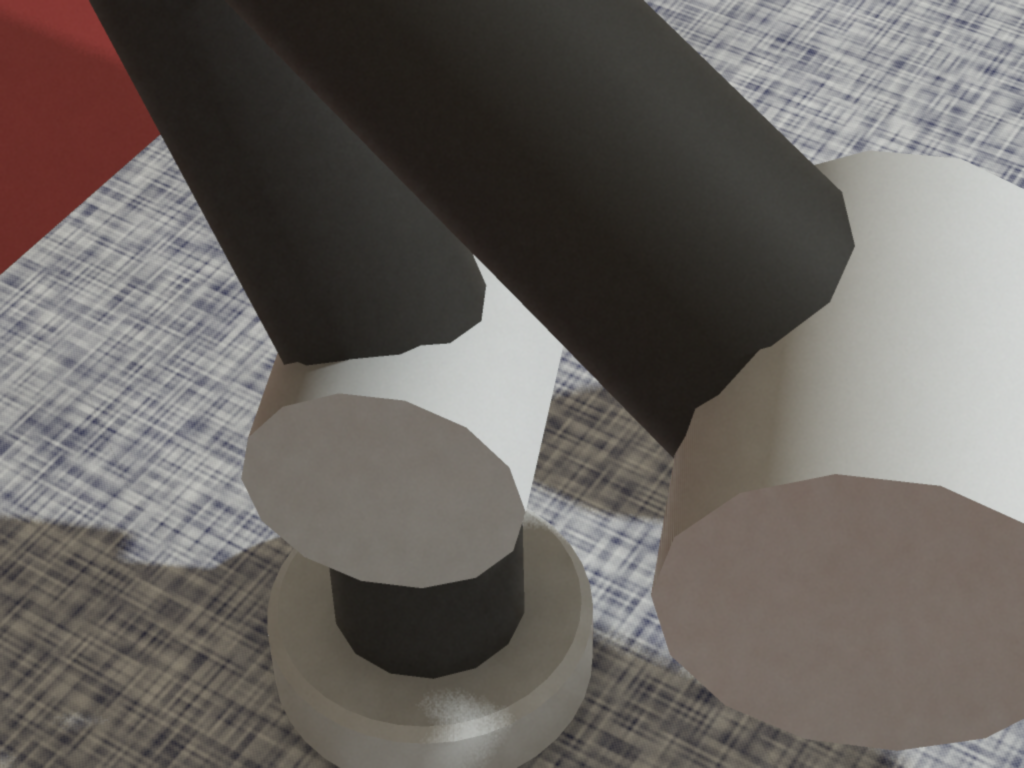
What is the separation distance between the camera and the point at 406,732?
0.744 meters

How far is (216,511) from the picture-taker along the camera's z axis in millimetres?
856

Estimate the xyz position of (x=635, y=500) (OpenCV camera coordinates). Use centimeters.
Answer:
(4.7, 4.4, 85.6)

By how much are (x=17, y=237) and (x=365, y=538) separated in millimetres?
1247

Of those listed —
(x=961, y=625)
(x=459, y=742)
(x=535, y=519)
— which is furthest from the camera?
(x=535, y=519)

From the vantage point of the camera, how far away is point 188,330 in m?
0.924

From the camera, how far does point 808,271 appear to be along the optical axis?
454mm

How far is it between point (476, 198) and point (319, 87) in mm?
49

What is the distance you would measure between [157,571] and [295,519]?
0.167 metres

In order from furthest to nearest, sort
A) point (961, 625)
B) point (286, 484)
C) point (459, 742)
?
1. point (459, 742)
2. point (286, 484)
3. point (961, 625)

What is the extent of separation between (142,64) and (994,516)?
27.5 centimetres

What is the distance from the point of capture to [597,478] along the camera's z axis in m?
0.864

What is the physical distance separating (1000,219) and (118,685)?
433 mm

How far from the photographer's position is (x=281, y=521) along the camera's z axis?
68.7 cm

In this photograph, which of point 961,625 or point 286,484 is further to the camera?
point 286,484

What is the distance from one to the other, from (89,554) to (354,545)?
0.189 meters

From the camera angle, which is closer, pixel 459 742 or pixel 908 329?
pixel 908 329

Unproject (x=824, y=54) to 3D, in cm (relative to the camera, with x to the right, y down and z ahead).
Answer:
(14.5, -15.3, 104.3)

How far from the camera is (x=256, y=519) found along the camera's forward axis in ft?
2.798

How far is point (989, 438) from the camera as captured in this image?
427 mm

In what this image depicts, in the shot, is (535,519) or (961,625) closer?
(961,625)

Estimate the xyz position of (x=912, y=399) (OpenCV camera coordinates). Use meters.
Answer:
(0.076, 0.003, 0.429)

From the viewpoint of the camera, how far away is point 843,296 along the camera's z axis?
451mm
